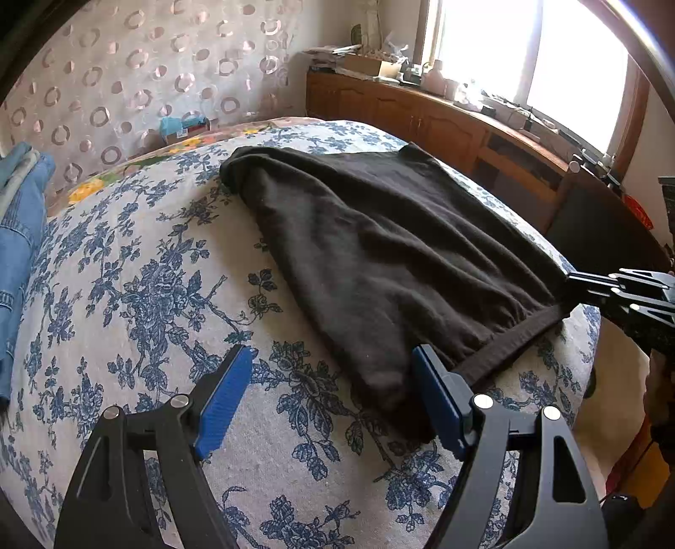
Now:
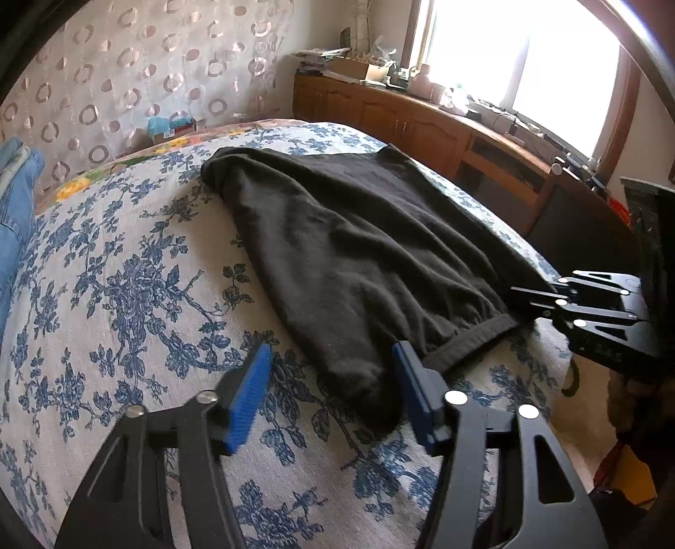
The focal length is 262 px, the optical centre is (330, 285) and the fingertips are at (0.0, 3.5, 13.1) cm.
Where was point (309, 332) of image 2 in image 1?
[343, 341]
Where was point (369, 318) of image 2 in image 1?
[405, 325]
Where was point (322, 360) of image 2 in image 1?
[357, 372]
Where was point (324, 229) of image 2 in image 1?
[352, 231]
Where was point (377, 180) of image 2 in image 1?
[401, 179]
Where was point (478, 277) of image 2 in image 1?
[509, 280]
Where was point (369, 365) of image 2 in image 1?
[403, 373]
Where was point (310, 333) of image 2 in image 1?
[344, 343]
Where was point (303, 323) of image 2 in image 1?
[336, 332]
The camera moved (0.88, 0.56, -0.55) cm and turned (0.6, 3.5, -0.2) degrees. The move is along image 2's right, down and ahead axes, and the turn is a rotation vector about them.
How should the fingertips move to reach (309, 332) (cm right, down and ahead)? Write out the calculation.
In image 1: (343, 341)
Lens distortion: small
Without the rotation = (343, 341) rotated by (-0.6, -3.5, 0.2) degrees = (327, 344)
Shift in x = 327 - 309 = 18 px
Pixels from centre = 327 - 330 = -3 px
Depth = (focal length * move right - pixels from centre * move ahead) / shift = (262 * 0.88 - (-3) * (-0.55)) / 18 = (230.56 - 1.65) / 18 = 228.91 / 18 = 12.7 cm
Right of the camera = (x - centre x) * depth / focal length = (309 - 330) * 12.7 / 262 = -1.0 cm
Down from the camera = (y - centre y) * depth / focal length = (332 - 285) * 12.7 / 262 = 2.3 cm
Offset = (right, down, depth) - fingertips = (-1.0, 2.3, 12.7) - (0.0, 3.5, 13.1) = (-1.0, -1.2, -0.4) cm
Between the fingers? maybe
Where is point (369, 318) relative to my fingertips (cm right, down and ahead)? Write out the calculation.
In image 1: (405, 325)
Lens distortion: too large to triangulate
Depth: about 13.3 cm
Right of the camera = (x - centre x) * depth / focal length = (369 - 330) * 13.3 / 262 = 2.0 cm
Down from the camera = (y - centre y) * depth / focal length = (318 - 285) * 13.3 / 262 = 1.7 cm
Offset = (right, down, depth) - fingertips = (2.0, 1.7, 13.3) - (0.0, 3.5, 13.1) = (2.0, -1.8, 0.2) cm
Between the fingers? maybe
